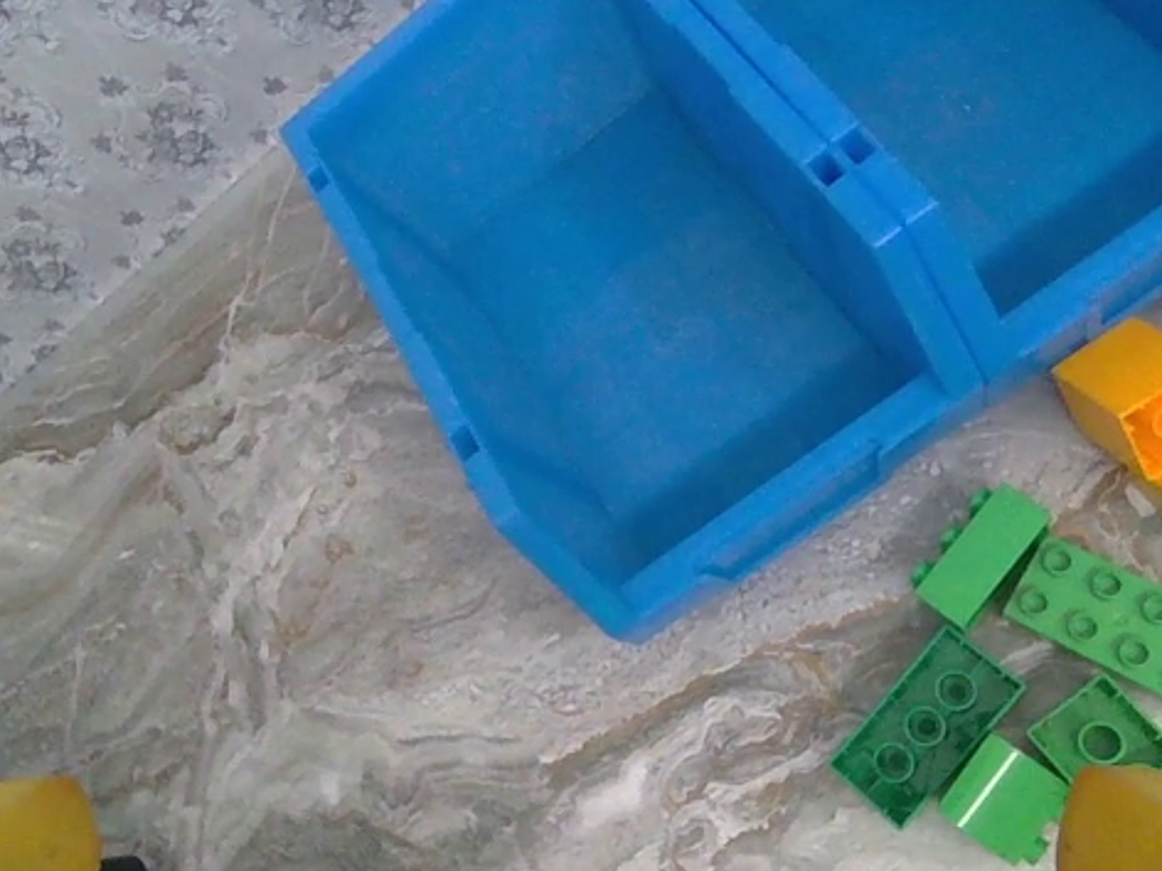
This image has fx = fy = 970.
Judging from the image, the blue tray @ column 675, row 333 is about 25.1 centimeters long.
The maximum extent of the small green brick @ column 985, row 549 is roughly 4.9 centimeters.
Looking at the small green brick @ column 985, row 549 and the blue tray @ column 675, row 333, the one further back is the blue tray.
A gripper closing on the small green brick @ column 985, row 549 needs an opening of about 2.3 centimeters.
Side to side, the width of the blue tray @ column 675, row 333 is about 15.0 centimeters.
